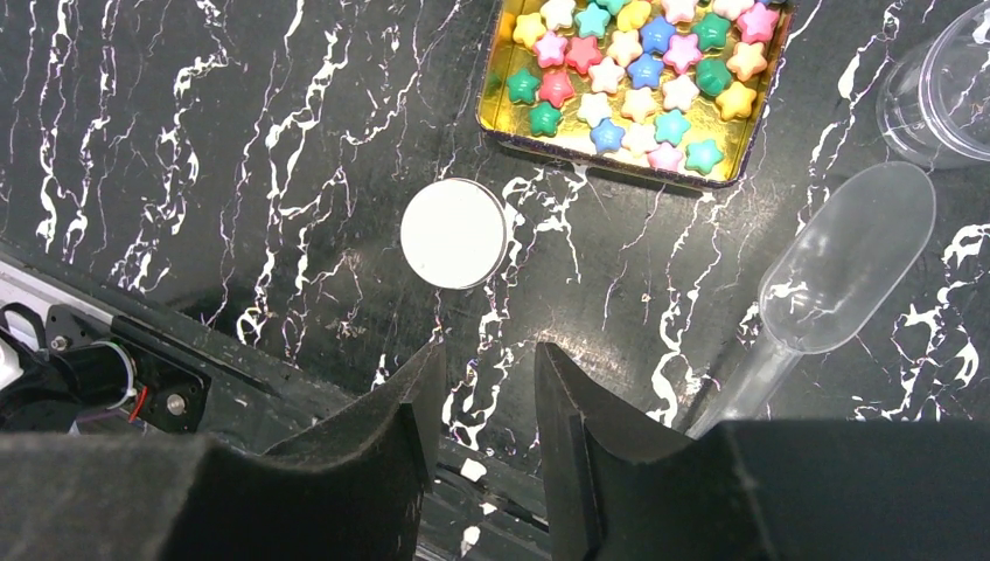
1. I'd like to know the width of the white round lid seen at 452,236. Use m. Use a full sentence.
The real-world width of the white round lid seen at 452,236 is close to 0.084 meters.
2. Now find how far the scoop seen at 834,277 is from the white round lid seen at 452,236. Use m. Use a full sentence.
distance from the white round lid seen at 452,236 to the scoop seen at 834,277 is roughly 0.263 meters
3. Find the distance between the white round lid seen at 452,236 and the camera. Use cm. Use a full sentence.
From the viewpoint of this photo, the white round lid seen at 452,236 is 38.4 centimeters away.
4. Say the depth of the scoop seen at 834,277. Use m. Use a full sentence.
The z-distance from the camera to the scoop seen at 834,277 is 0.330 meters.
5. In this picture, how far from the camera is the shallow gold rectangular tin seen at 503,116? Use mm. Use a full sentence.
Seen from the camera, the shallow gold rectangular tin seen at 503,116 lies at a depth of 367 millimeters.
